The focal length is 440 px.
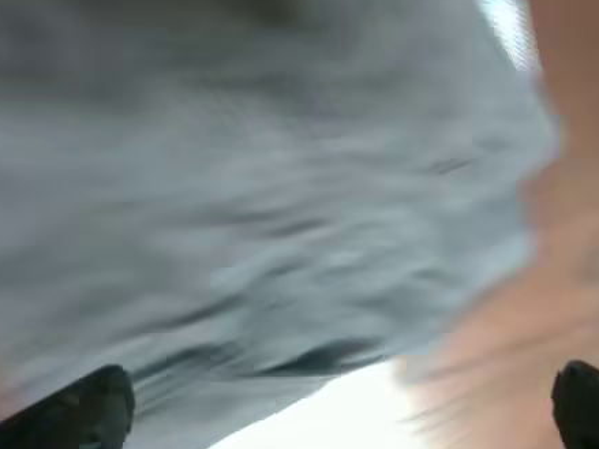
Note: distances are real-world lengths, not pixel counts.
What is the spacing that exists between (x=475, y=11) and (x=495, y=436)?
10.82 inches

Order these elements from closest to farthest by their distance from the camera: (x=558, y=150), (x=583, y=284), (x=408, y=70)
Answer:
(x=408, y=70), (x=558, y=150), (x=583, y=284)

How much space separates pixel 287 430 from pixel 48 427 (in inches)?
8.33

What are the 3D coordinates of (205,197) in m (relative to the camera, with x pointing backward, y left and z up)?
(-0.225, 0.046, 0.013)

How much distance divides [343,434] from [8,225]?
0.694 ft

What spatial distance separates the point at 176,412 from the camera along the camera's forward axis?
0.245 meters

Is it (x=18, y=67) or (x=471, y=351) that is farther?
(x=471, y=351)

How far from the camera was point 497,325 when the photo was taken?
0.276 metres

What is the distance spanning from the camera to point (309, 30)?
0.719 feet

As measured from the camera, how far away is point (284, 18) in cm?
21.5

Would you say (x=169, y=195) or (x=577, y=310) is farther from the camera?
(x=577, y=310)

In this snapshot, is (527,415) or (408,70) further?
(527,415)

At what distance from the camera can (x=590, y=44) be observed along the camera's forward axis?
0.249m

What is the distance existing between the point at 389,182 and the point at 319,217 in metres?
0.044

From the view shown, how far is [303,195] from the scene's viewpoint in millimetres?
235

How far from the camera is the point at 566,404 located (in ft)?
0.280

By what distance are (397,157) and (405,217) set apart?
0.113ft

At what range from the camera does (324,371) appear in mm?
258

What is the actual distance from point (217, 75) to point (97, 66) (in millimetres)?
51

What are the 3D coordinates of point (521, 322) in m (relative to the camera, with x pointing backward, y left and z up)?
(-0.280, -0.148, -0.065)

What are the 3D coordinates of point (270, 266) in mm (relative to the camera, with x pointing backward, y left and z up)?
(-239, 15, -23)

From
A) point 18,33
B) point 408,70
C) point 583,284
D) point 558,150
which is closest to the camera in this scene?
point 18,33

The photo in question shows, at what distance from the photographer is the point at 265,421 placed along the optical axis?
0.258m
